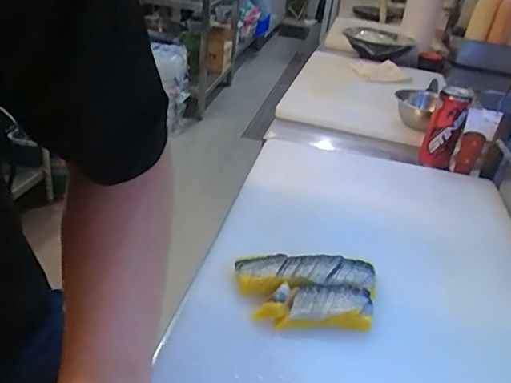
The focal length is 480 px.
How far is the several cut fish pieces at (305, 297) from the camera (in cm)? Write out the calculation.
Edges: (237, 287), (374, 290)
Actual span ≈ 14.5 cm
Span in the image = sqrt((374 - 237)^2 + (290 - 287)^2) = 137 px
Distance from the camera = focal length * actual span / span in the image = 480 * 14.5 / 137 = 50.8 cm
